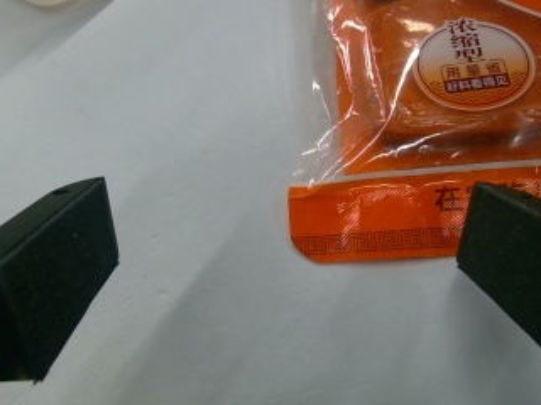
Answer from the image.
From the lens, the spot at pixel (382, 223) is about 11.7 cm away.
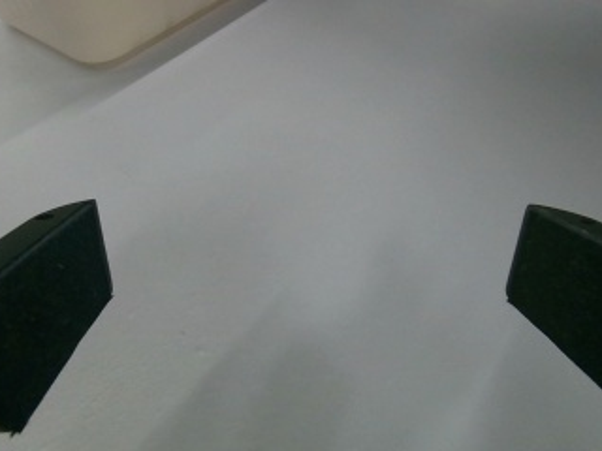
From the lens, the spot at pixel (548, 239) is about 7.9 cm away.
